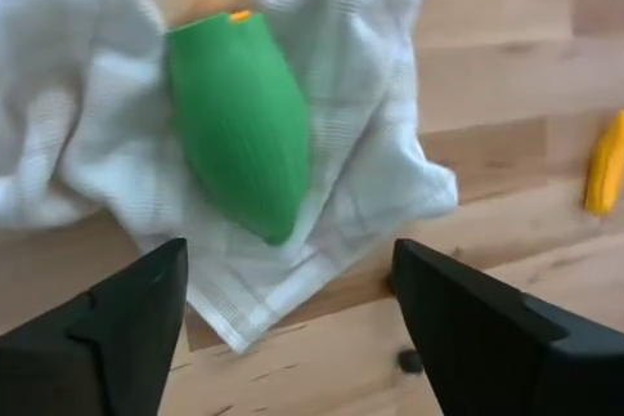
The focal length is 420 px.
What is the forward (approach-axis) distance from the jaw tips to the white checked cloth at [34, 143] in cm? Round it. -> 4
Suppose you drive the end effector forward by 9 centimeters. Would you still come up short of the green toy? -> No
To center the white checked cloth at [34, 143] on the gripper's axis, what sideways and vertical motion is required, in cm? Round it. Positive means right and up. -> -9, 2
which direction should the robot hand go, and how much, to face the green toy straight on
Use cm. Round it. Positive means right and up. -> -2, 3
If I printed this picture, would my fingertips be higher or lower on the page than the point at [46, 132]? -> Lower
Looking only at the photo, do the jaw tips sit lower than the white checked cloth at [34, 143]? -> Yes
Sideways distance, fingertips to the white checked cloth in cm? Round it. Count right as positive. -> -9
